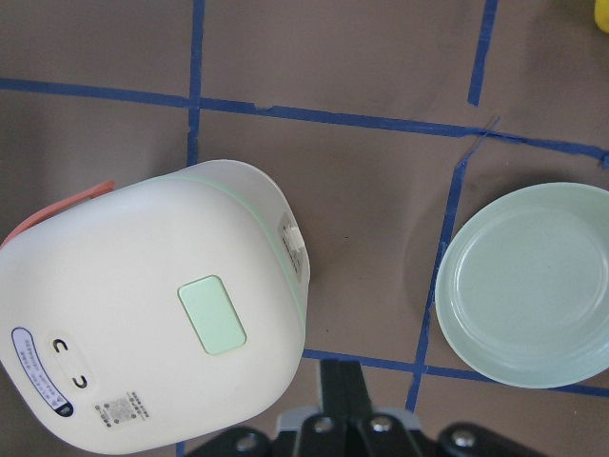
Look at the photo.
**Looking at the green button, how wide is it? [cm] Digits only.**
2.6

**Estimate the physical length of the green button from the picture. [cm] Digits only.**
4.4

